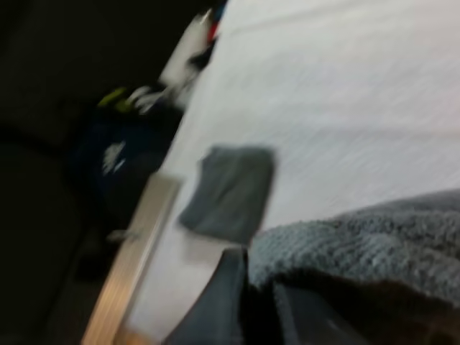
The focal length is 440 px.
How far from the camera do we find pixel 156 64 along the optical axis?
148.7 cm

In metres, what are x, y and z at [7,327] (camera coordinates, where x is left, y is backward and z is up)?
(0.695, -1.340, -0.451)

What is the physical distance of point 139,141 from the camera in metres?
1.272

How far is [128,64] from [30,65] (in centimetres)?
30.1

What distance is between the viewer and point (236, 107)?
723mm

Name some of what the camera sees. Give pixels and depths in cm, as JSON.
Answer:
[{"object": "metal rail", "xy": [130, 252], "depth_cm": 79.2}, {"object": "folded towel", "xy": [230, 190], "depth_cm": 61.3}, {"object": "hanging towel", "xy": [358, 244], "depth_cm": 10.0}]

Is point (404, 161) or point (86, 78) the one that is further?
point (86, 78)

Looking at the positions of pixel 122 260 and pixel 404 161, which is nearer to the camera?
pixel 404 161

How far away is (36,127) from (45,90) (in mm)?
112

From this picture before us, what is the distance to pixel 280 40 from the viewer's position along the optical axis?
2.306 ft

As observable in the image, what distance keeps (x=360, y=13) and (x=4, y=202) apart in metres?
1.132

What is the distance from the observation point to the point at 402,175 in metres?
0.476

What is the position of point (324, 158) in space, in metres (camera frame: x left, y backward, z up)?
(-0.115, -0.563, 0.027)

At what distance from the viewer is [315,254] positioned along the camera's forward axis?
98 mm

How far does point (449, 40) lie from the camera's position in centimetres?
49.0

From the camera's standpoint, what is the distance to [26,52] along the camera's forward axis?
4.137 feet

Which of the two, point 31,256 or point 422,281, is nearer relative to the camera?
point 422,281
